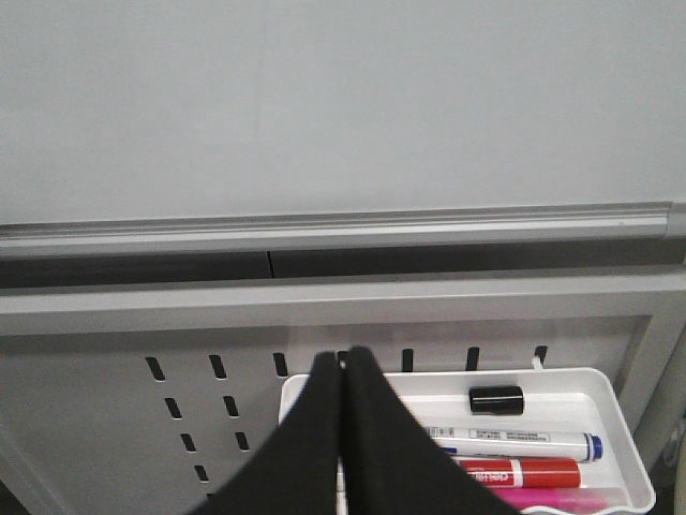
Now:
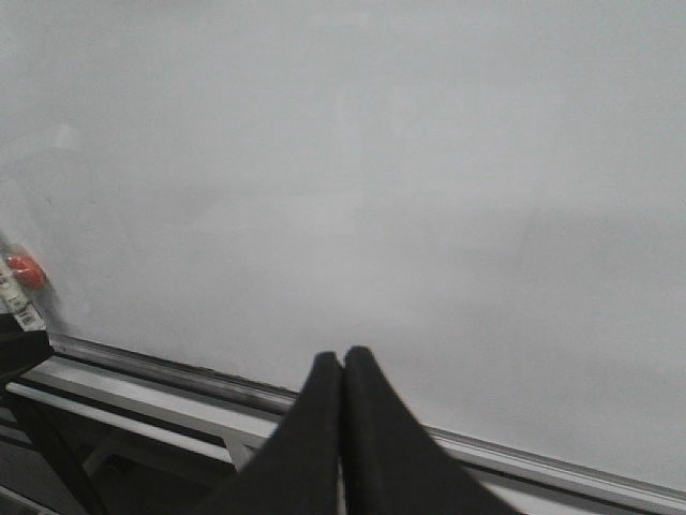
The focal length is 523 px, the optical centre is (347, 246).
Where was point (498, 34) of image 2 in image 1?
out of view
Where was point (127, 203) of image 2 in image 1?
out of view
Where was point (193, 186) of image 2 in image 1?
out of view
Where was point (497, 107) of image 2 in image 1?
out of view
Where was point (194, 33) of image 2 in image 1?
out of view
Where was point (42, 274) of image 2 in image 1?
out of view
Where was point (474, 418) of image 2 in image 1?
[173, 191]
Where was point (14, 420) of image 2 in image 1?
out of view
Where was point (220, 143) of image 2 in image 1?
out of view
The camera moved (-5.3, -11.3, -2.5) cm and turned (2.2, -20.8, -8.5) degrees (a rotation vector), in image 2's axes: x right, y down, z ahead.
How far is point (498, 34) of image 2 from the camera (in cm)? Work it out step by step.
Same point in image 1: out of view, so can't triangulate
Estimated depth ≈ 17.6 cm
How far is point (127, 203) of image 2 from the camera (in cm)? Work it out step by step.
Same point in image 1: out of view, so can't triangulate
Estimated depth ≈ 29.7 cm
